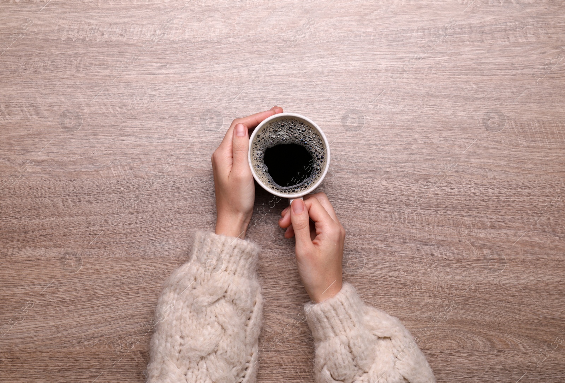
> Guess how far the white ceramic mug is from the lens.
15 inches
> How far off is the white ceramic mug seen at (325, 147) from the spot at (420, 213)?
6 inches
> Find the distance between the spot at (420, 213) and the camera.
18 inches
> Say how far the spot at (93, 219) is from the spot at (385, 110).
15 inches
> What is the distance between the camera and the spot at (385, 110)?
18 inches
